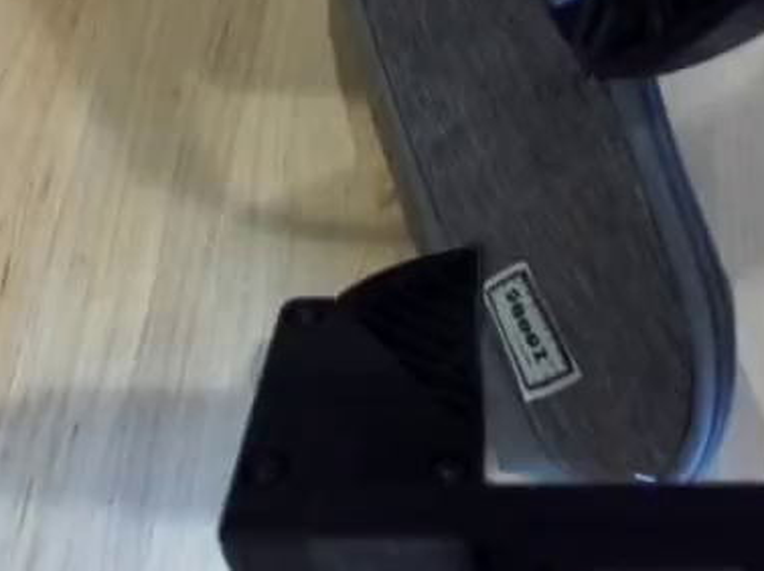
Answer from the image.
* **the little white label major axis length (inches):** 1.5
* **lens-to-little white label distance (inches):** 8.0
